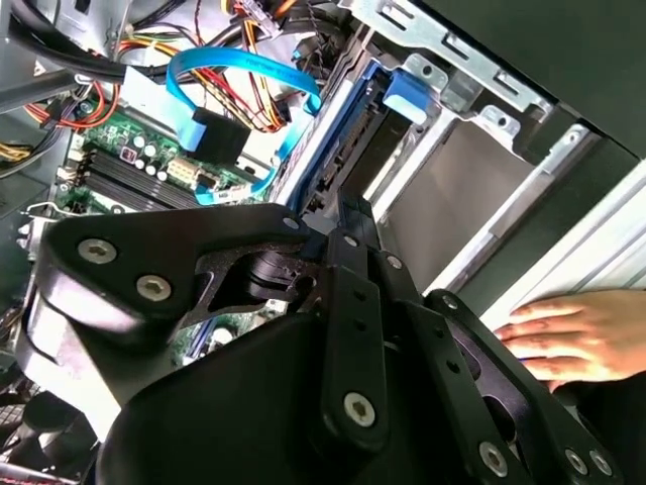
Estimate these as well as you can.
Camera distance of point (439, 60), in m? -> 0.144 meters
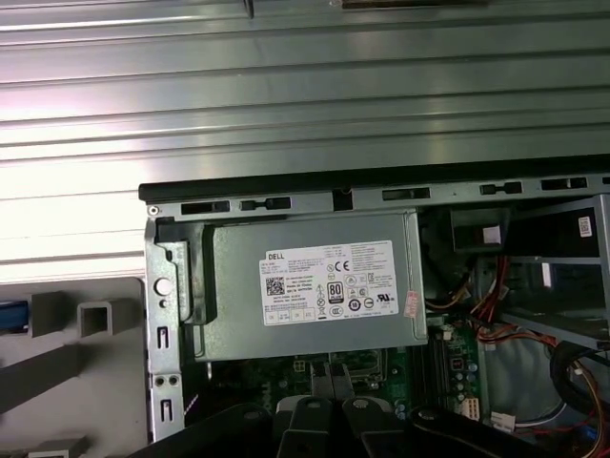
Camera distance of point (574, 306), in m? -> 0.355 meters
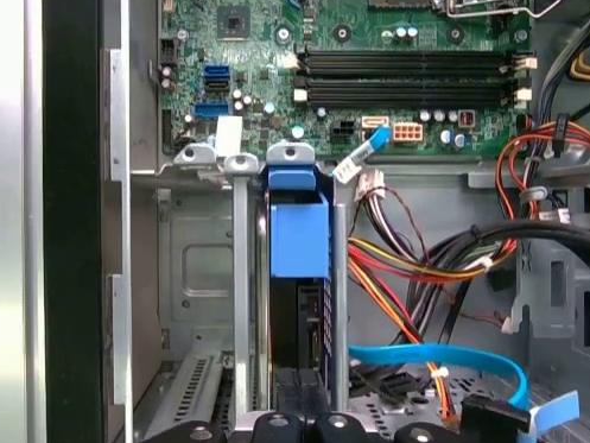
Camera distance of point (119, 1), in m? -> 0.154 meters
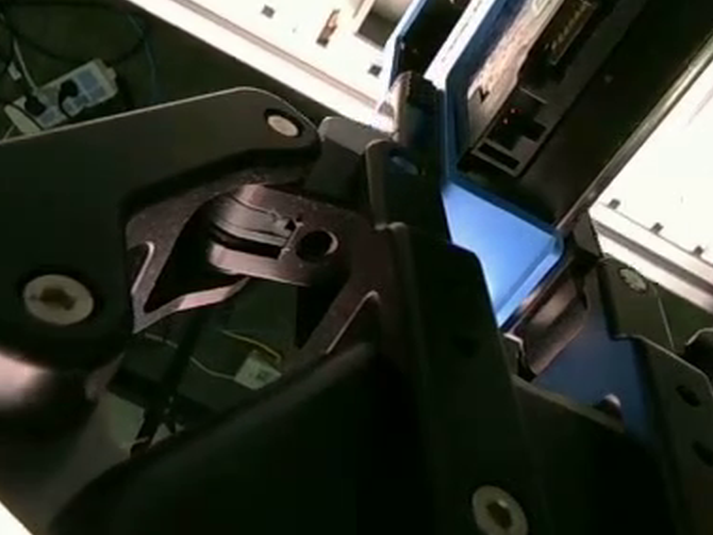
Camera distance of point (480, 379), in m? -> 0.081 meters
